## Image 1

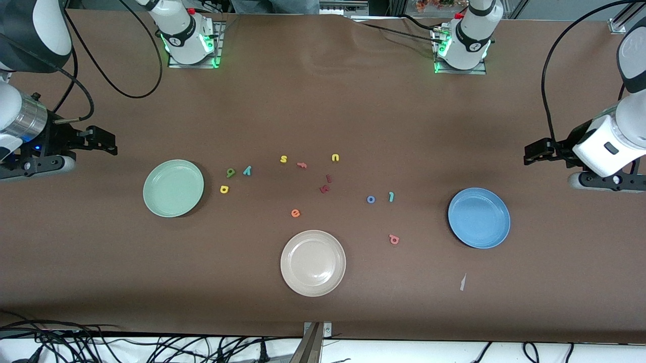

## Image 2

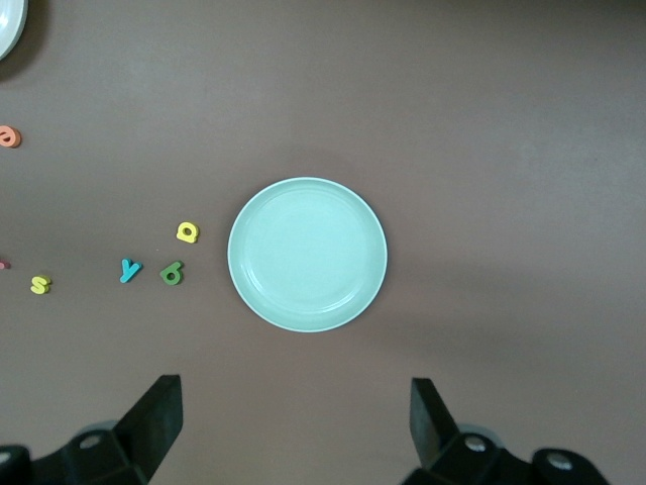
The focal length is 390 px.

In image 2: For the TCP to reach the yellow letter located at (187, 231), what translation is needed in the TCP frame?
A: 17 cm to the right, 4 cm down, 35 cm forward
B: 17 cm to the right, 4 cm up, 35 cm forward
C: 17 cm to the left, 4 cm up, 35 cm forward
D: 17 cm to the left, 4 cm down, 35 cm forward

C: 17 cm to the left, 4 cm up, 35 cm forward

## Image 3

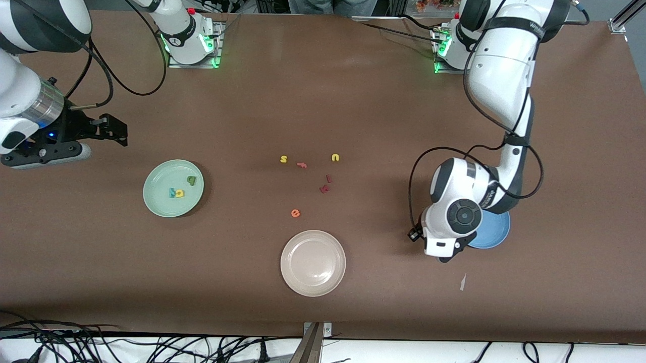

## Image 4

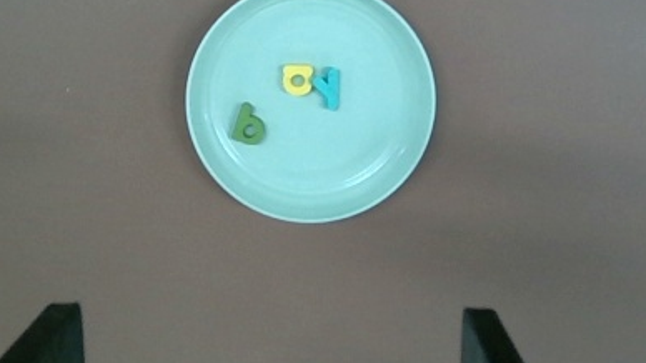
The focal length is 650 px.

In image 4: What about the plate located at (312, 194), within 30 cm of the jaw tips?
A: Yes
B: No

B: No

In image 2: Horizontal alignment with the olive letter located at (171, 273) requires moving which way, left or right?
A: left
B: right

A: left

